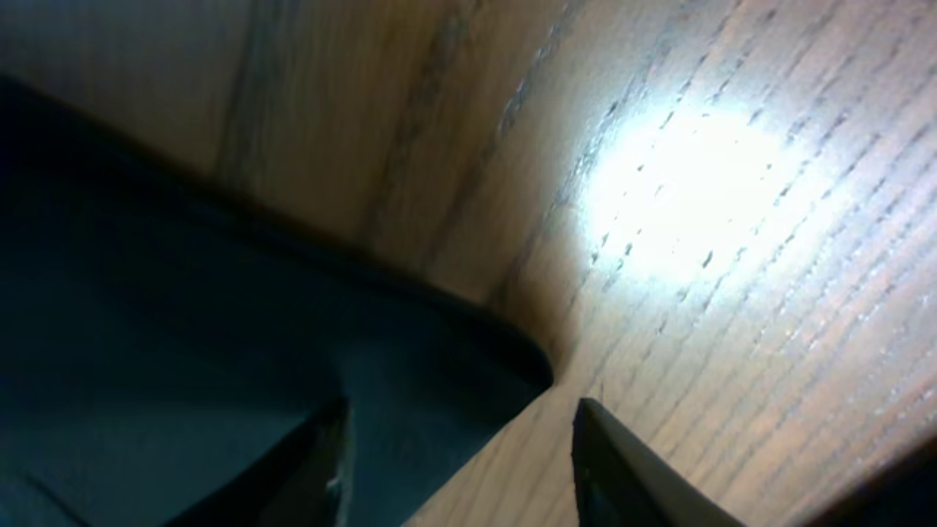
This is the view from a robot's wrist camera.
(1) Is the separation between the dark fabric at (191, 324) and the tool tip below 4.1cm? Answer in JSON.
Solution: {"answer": false}
